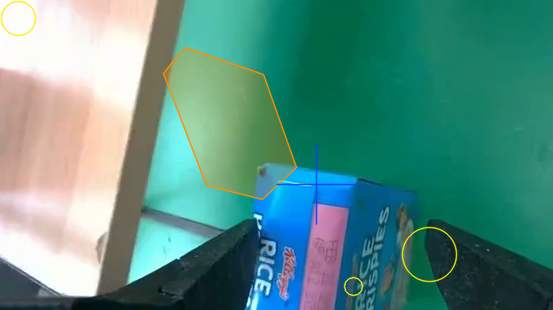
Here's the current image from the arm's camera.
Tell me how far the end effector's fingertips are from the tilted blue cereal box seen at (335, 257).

1.2 cm.

